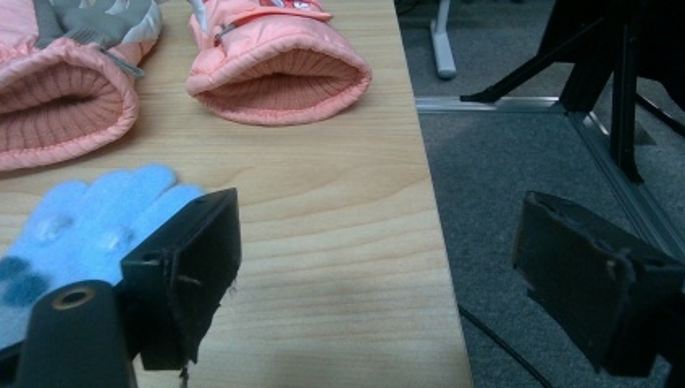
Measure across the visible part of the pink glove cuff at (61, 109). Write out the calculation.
True size ≈ 5.0 cm
Opposite edges: (45, 50), (75, 156)
Size in pixels = sqrt((75 - 45)^2 + (156 - 50)^2) = 110 px
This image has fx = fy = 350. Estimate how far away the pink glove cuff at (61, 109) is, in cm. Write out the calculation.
Depth = focal length * true size / size in pixels = 350 * 5.0 / 110 = 15.9 cm
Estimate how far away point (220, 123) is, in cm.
20.5
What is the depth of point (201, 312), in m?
0.072
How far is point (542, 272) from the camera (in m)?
0.082
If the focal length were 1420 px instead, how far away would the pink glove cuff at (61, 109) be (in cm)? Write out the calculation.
Depth = focal length * true size / size in pixels = 1420 * 5.0 / 110 = 64.5 cm
